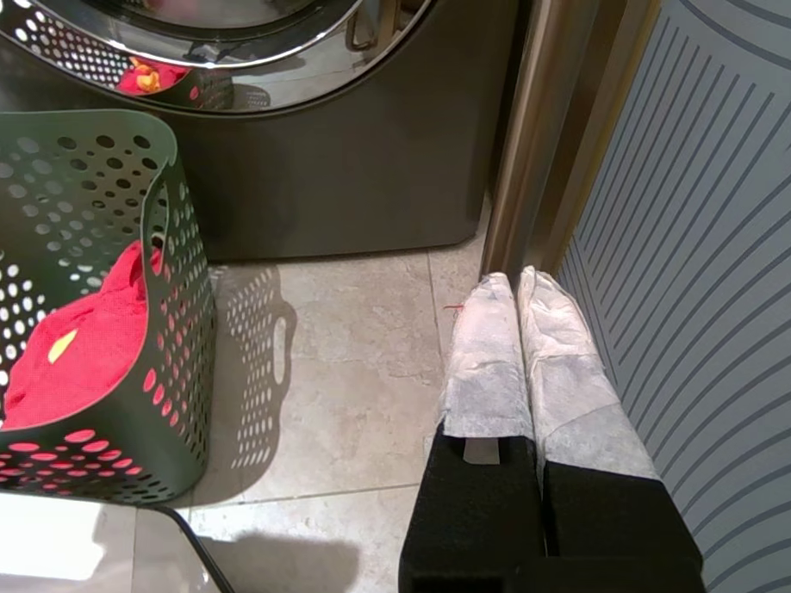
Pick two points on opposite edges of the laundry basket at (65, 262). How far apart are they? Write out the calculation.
Physical size: about 43.5 cm
Edge pixels: (65, 112), (65, 494)
Apparent size = 494 - 112 = 382 px
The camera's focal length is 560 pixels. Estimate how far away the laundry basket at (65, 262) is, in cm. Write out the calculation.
Distance from the camera = focal length * physical size / apparent size = 560 * 43.5 / 382 = 63.8 cm
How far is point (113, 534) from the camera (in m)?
0.67
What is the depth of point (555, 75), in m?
0.24
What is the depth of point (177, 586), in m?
0.65
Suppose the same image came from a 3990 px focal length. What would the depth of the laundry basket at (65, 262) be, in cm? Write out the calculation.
Distance from the camera = focal length * physical size / apparent size = 3990 * 43.5 / 382 = 454.4 cm
